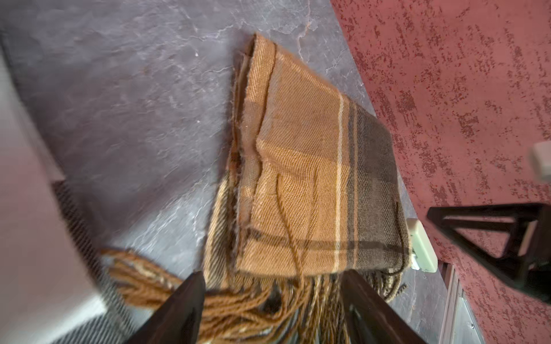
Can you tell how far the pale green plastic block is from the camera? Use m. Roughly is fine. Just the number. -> 0.32
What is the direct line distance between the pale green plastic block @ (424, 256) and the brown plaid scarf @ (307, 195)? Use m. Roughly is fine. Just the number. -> 0.27
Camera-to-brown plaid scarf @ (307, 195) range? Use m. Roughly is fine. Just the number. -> 0.20
